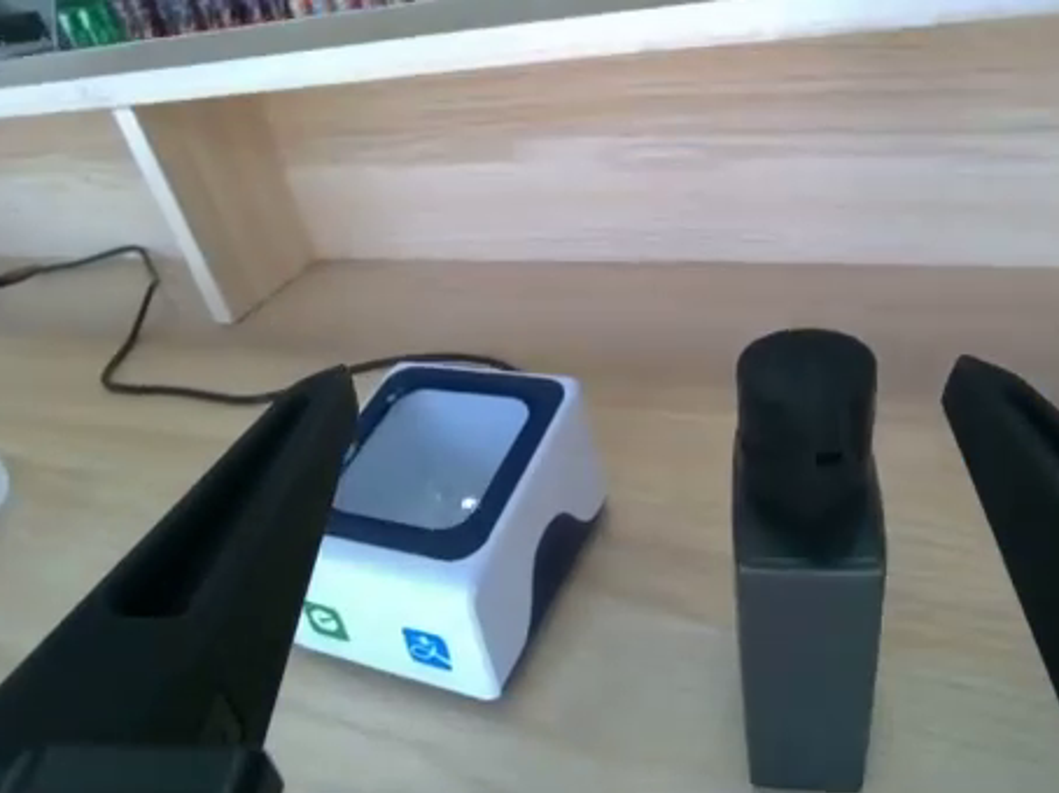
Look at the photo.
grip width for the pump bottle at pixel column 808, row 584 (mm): 31
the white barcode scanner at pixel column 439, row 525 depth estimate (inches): 10.6
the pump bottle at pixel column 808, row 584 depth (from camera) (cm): 16.6
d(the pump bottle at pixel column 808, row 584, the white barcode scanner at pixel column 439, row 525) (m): 0.144
